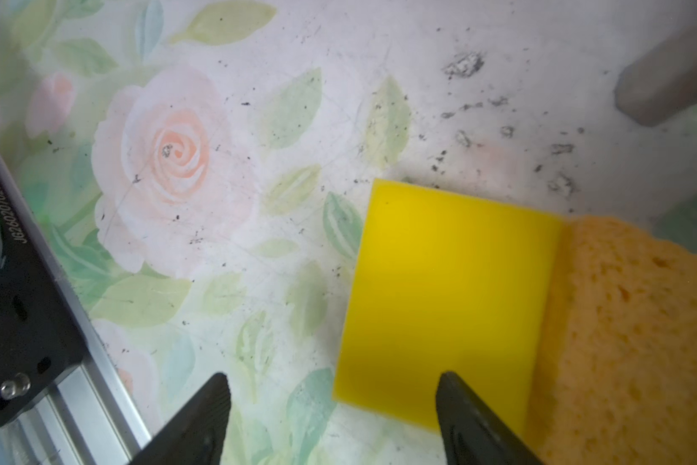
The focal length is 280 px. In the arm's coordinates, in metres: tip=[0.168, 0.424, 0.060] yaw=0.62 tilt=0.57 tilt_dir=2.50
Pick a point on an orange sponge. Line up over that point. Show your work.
Orange sponge: at (646, 339)
Spot straight below the gripper: (339, 365)
Offset right in the picture ≈ 0.103 m
Offset up in the picture ≈ 0.016 m
Picture right, in the arm's axes = (cos(yaw), sin(yaw)) = (cos(0.62), sin(0.62)) = (0.814, 0.581)
Picture up, in the arm's axes = (-sin(yaw), cos(yaw)) = (-0.581, 0.814)
Move = offset right · picture right + offset up · picture up = 0.103 · (0.814, 0.581) + 0.016 · (-0.581, 0.814) = (0.075, 0.073) m
New position = tip + move = (0.168, 0.424) + (0.075, 0.073) = (0.243, 0.497) m
Distance to move = √(0.075² + 0.073²) = 0.105 m
Already lined up (within 0.02 m)? 0.105 ≥ 0.02, so no
